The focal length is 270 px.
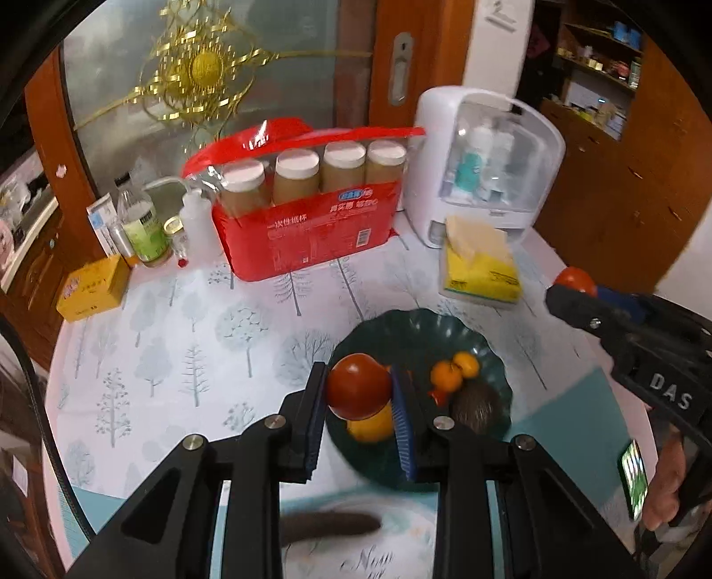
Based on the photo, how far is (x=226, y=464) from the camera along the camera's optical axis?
0.200ft

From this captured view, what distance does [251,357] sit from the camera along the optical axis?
13.52 inches

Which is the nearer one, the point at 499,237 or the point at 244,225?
the point at 244,225

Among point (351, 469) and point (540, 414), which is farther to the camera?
point (540, 414)

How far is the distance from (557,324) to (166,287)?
714 millimetres

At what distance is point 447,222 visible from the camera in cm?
39.8

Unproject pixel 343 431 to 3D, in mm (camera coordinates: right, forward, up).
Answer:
(-12, 276, -142)

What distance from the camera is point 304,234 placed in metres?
0.377

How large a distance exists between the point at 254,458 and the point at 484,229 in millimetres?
454

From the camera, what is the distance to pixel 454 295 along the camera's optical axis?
16.48 inches

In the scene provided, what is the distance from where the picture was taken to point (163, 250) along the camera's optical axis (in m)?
0.425

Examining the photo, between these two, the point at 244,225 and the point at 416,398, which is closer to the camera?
the point at 416,398

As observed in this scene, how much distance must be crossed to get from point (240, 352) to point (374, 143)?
0.342 meters

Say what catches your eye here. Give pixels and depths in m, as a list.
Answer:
- dark banana (329, 525): 0.203 m
- tomato (358, 386): 0.104 m
- green plate (491, 356): 0.334 m

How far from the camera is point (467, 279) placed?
1.279 ft

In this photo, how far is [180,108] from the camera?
12.66 inches

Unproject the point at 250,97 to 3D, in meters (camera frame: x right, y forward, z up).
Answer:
(-0.185, 0.363, 0.364)

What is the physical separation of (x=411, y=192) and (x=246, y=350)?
390 mm
